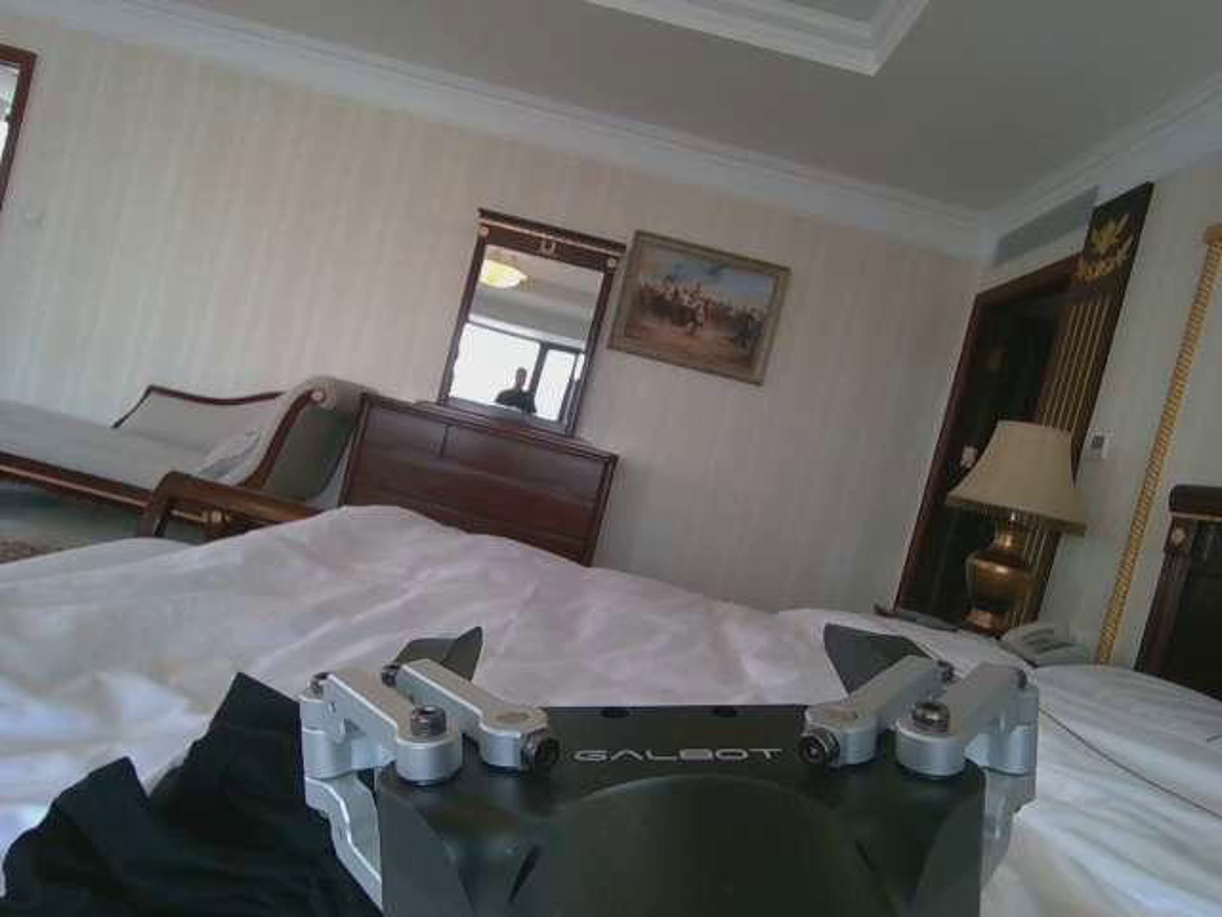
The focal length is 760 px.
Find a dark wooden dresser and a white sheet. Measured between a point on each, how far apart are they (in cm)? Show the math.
Dark wooden dresser: pixel (482, 476), depth ≈ 318.7 cm
White sheet: pixel (121, 658), depth ≈ 65.5 cm
Difference across the image ≈ 17.7 cm
Depth difference = 318.7 − 65.5 = 253.2 cm
Distance = √(difference across the image² + depth difference²) = √(17.7² + 253.2²) = 253.8 cm
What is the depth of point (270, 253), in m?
3.568
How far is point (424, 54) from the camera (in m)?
3.363
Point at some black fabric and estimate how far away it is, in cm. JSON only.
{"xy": [226, 841], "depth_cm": 39.7}
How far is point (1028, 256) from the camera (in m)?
3.216
